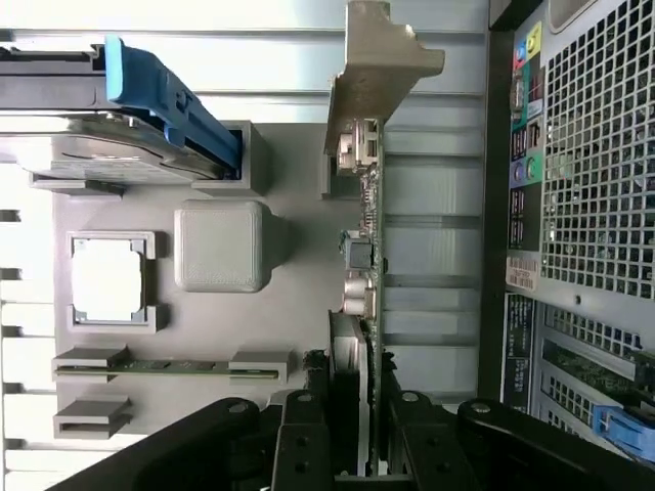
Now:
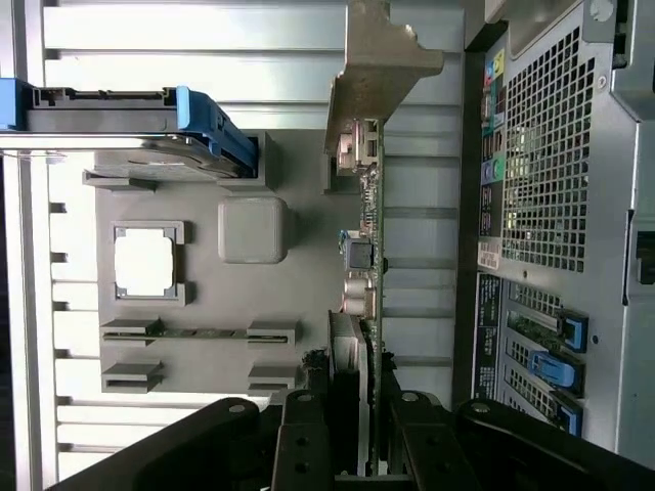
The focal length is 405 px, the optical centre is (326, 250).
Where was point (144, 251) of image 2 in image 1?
[108, 266]
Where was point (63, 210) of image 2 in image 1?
[17, 218]
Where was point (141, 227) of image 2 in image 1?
[105, 239]
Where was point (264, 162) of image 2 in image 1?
[249, 160]
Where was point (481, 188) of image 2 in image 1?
[510, 192]
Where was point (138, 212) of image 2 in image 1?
[103, 221]
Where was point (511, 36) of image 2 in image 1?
[551, 5]
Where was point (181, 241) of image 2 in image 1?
[152, 256]
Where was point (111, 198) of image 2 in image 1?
[70, 205]
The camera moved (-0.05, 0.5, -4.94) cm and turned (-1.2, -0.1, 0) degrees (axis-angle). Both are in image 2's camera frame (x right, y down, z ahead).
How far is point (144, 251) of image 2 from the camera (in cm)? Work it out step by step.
Match in image 1: (108, 266)
Lens distortion: small
Without the rotation = (108, 266) rotated by (1.2, 0.1, 0) degrees = (109, 257)
Parallax in x = 109 − 144 = -35 px
Pixels from centre = 109 − 326 = -217 px
Depth = (focal length × move right − pixels from centre × move ahead) ÷ parallax = (405 × (-0.05) − (-217) × (-4.94)) ÷ (-35) = (-20.25 − 1071.98) ÷ (-35) = -1092.23 ÷ (-35) = 31.2 cm
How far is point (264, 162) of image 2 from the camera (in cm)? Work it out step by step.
Match in image 1: (249, 160)
Lens distortion: small
Without the rotation = (249, 160) rotated by (1.2, 0.1, 0) degrees = (249, 151)
Parallax in x = 249 − 264 = -15 px
Pixels from centre = 249 − 326 = -77 px
Depth = (focal length × move right − pixels from centre × move ahead) ÷ parallax = (405 × (-0.05) − (-77) × (-4.94)) ÷ (-15) = (-20.25 − 380.38) ÷ (-15) = -400.63 ÷ (-15) = 26.7 cm
